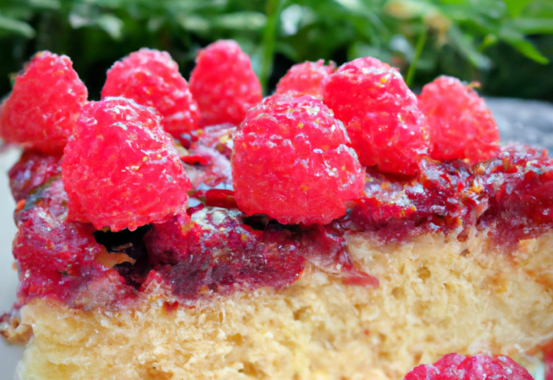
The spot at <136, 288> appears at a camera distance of 13.0 cm.
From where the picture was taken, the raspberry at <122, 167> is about 12.3 cm away.
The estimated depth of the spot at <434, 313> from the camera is 14.2 cm.
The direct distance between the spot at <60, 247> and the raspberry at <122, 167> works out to 1.8 cm.
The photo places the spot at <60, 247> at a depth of 12.8 cm.
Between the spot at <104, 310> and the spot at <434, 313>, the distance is 5.9 cm.
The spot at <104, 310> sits 12.9 cm from the camera.
